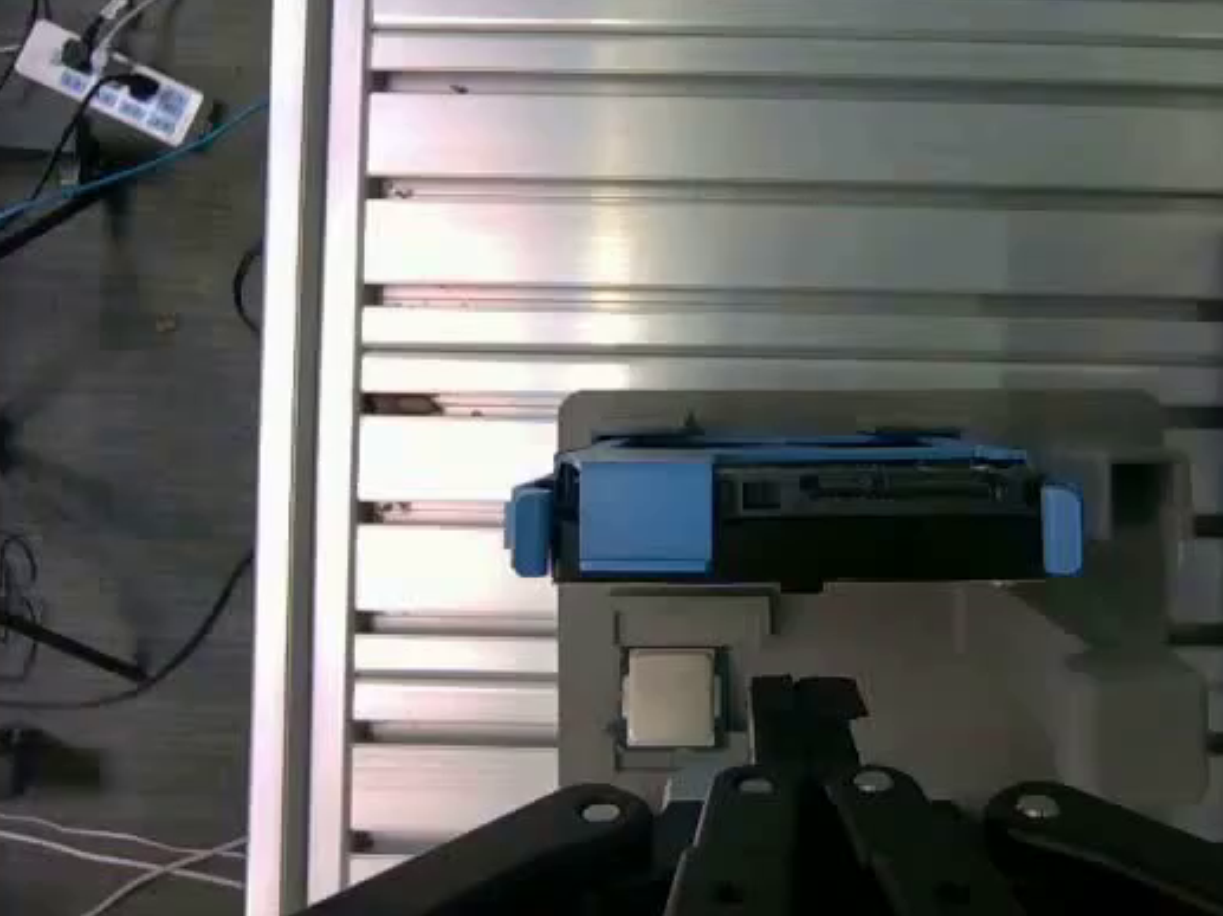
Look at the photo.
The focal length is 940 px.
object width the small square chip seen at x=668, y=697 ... 3.3 cm
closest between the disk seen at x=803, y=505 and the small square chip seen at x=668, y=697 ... the disk
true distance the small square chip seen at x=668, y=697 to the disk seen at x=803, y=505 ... 16.4 cm
